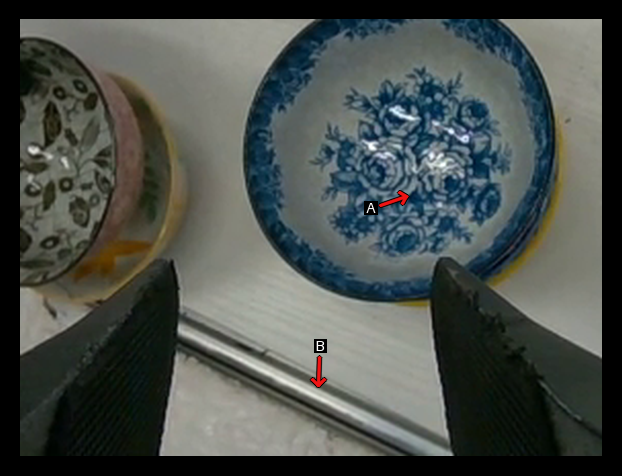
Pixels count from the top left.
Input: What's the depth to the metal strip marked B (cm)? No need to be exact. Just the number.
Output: 41
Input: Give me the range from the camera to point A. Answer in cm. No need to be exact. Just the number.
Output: 33
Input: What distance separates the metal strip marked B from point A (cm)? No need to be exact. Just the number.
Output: 12
